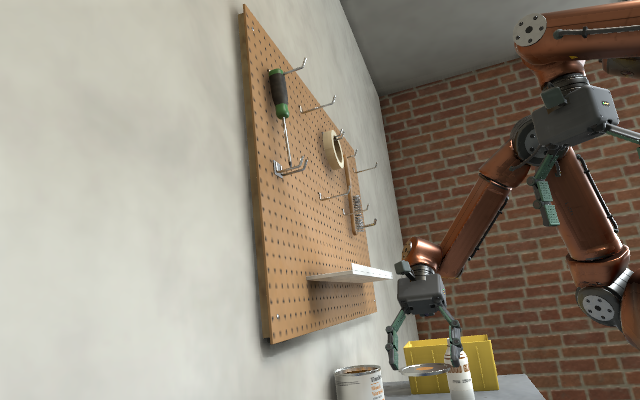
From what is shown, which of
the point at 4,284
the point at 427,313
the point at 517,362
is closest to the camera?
the point at 4,284

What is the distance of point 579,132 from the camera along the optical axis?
59.5 cm

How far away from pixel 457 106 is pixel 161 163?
2879mm

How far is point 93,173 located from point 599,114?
2.091 feet

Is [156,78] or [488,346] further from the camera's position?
[488,346]

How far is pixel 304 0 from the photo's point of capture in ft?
4.52

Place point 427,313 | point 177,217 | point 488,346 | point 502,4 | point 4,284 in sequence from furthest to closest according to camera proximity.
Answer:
point 502,4, point 488,346, point 427,313, point 177,217, point 4,284

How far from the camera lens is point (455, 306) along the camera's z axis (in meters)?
2.77

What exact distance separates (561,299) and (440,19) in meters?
1.87

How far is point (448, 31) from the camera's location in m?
2.54

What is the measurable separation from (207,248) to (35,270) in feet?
0.80

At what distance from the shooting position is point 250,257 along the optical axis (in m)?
0.67

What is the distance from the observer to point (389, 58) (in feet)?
9.02

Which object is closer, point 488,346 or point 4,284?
point 4,284

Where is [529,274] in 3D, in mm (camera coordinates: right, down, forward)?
(1354, 481, 2652)

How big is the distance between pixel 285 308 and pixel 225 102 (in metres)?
0.36

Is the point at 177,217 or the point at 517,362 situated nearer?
the point at 177,217

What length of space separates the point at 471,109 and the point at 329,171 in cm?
218.3

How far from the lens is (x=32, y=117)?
1.114ft

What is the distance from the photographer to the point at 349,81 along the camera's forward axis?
1986 mm

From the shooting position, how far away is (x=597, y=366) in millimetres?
2434

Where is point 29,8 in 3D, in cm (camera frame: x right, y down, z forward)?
(-25.2, -16.6, 35.6)

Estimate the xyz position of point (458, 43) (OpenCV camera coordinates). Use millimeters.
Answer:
(902, -1019, 2673)
